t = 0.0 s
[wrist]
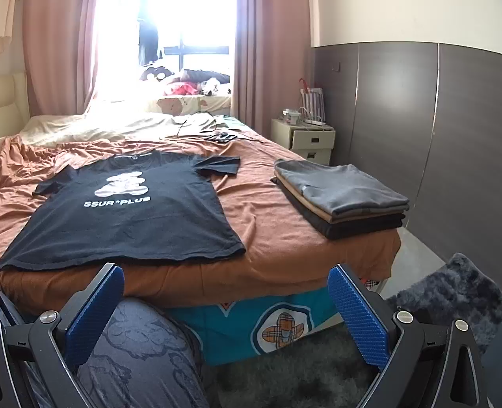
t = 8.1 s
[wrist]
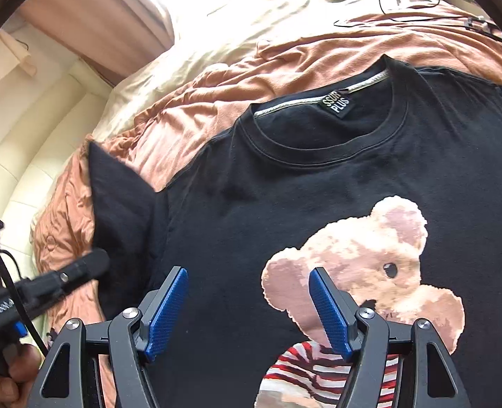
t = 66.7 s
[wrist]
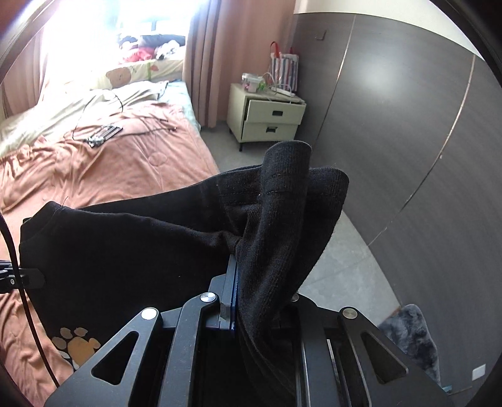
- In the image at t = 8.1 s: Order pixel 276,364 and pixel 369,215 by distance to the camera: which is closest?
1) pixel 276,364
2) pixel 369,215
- 1
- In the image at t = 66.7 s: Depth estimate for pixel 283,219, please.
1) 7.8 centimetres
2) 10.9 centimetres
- 1
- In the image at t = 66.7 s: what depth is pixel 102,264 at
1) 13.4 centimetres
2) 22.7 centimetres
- 1
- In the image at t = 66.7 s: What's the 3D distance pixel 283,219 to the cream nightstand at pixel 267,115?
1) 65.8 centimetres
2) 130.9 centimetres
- 2
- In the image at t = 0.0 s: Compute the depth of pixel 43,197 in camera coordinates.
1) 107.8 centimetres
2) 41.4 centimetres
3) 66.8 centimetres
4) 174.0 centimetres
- 3
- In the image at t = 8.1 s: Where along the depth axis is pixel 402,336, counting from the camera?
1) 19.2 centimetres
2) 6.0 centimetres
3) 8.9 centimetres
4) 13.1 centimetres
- 2
